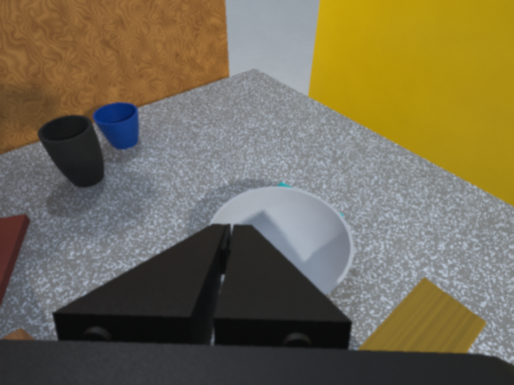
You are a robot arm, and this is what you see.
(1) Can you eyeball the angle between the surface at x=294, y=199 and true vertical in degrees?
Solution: 28
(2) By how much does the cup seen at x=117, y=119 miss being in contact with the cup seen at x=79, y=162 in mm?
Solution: 23
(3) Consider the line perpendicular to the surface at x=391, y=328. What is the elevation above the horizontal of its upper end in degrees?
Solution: 90
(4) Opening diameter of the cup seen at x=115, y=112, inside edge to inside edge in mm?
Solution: 48
